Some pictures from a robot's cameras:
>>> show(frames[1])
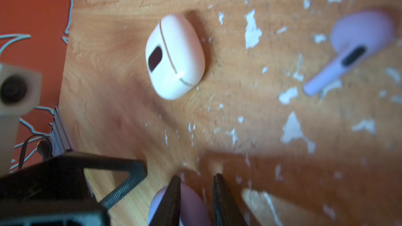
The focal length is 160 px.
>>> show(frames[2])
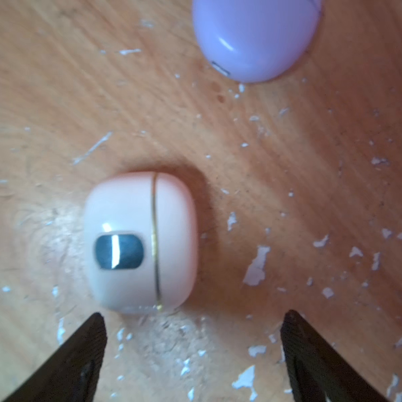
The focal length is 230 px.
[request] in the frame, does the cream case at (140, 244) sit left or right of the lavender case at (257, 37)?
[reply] left
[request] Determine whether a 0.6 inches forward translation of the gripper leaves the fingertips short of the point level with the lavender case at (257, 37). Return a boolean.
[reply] true
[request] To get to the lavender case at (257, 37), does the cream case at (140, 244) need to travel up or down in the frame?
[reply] up
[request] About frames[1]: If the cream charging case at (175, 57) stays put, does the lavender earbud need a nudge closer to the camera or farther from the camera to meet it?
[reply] farther
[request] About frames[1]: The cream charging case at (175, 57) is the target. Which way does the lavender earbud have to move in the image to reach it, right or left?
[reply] left
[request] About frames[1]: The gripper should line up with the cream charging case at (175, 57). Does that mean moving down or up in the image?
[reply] up
